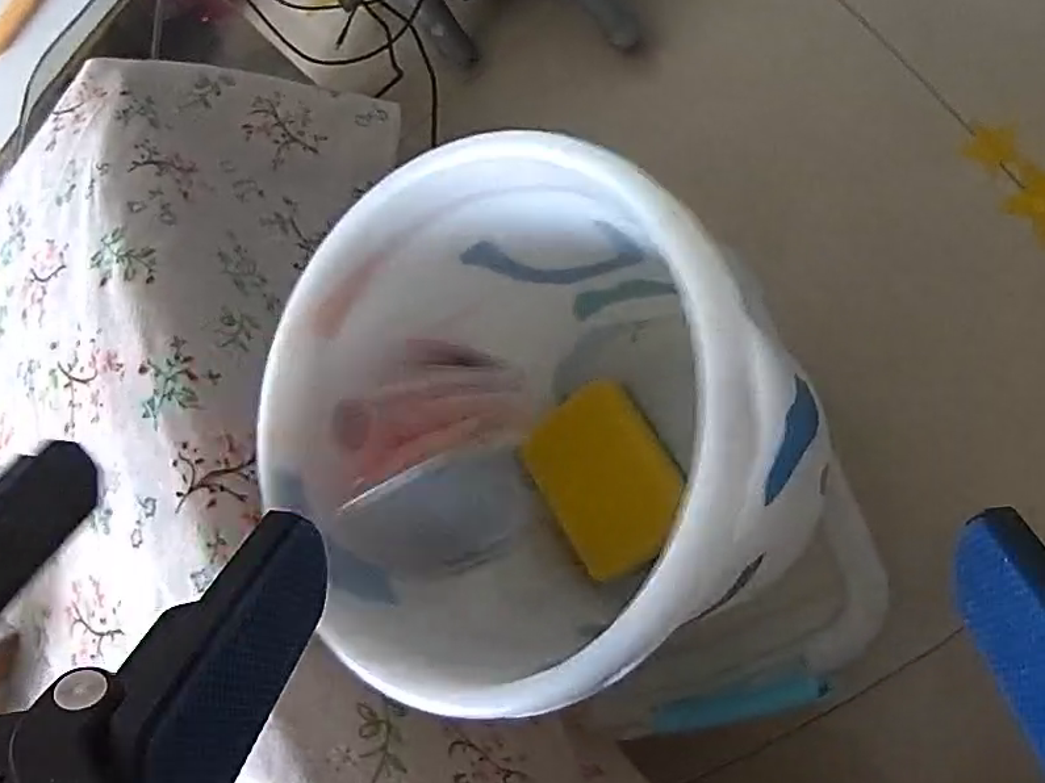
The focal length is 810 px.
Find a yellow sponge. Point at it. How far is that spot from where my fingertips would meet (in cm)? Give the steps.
Where the fingertips would meet: pixel (649, 516), depth ≈ 12.9 cm
Yellow sponge: pixel (597, 463), depth ≈ 38.8 cm
Forward = object depth - fingertip depth = 38.8 - 12.9 = 25.9 cm
Right of the fingertips ≈ -2.3 cm
Down from the fingertips ≈ 4.6 cm
Distance = √(forward² + right² + down²) = √(25.9² + (-2.3)² + 4.6²) = 26.4 cm
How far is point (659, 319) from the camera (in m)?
0.41
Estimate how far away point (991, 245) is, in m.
0.50
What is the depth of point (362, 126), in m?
0.52
